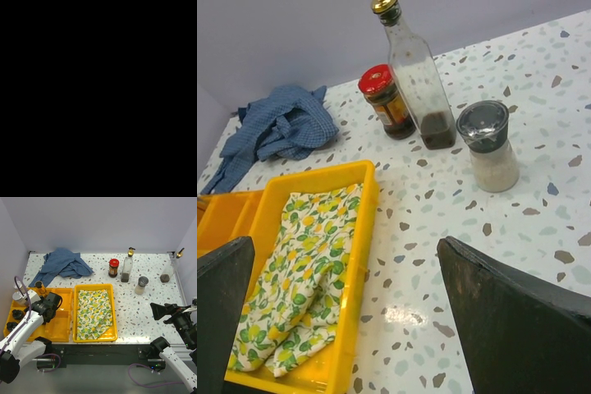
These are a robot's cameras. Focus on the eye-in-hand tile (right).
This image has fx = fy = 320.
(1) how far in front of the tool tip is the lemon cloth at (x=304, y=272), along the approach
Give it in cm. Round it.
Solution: ~16 cm
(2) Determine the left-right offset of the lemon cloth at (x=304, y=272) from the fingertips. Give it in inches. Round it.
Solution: left by 3 in
